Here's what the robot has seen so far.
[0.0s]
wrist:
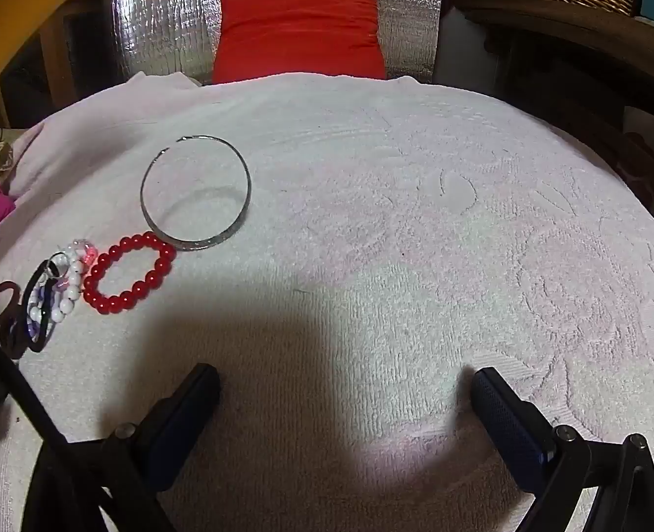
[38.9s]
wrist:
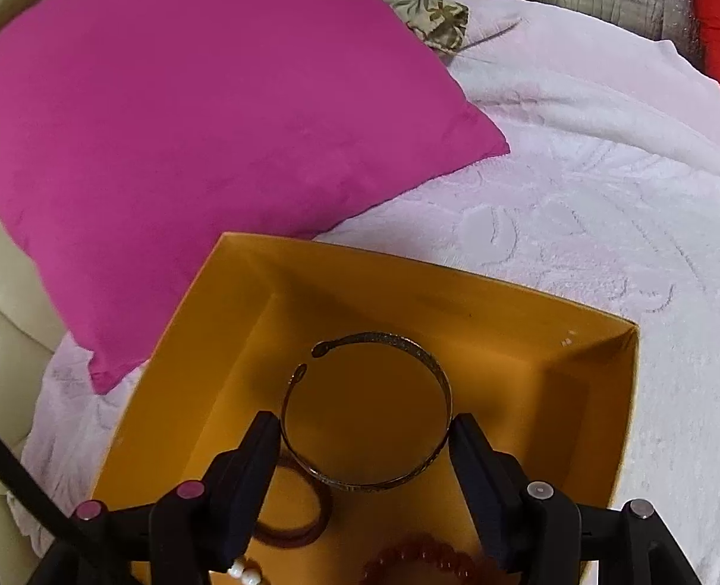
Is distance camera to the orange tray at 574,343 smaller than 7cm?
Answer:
no
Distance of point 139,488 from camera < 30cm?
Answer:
yes
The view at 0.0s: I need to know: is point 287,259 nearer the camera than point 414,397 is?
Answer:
no
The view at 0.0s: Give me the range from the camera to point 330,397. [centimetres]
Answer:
10cm
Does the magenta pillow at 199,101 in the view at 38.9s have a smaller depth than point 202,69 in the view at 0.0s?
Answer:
yes
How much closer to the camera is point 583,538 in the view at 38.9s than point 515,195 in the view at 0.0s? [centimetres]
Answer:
14cm
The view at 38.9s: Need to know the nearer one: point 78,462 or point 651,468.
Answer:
point 651,468
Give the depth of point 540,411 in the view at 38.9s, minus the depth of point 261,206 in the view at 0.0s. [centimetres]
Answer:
-3cm
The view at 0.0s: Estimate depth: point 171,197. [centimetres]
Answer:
20cm
